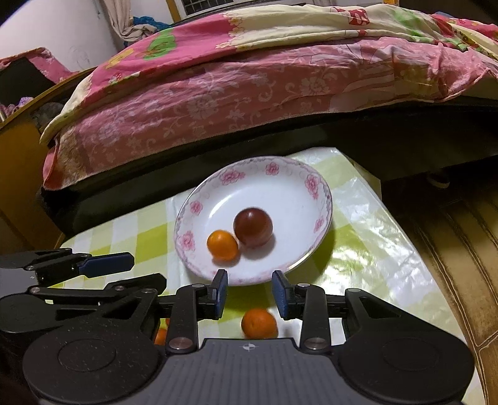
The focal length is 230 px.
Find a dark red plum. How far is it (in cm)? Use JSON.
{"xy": [252, 227], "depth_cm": 23.5}
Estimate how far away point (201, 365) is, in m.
0.048
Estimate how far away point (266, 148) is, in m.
0.338
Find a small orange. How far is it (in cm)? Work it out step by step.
Position in the image: (223, 245)
Opposite edges: (214, 231), (231, 262)
Size in pixels = sqrt((231 - 214)^2 + (262 - 231)^2) = 35 px
Actual size: about 3.9 cm
Distance = focal length * actual size / size in pixels = 230 * 3.9 / 35 = 25.6 cm
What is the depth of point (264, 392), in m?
0.040
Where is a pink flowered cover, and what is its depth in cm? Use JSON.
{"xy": [249, 93], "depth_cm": 29.0}
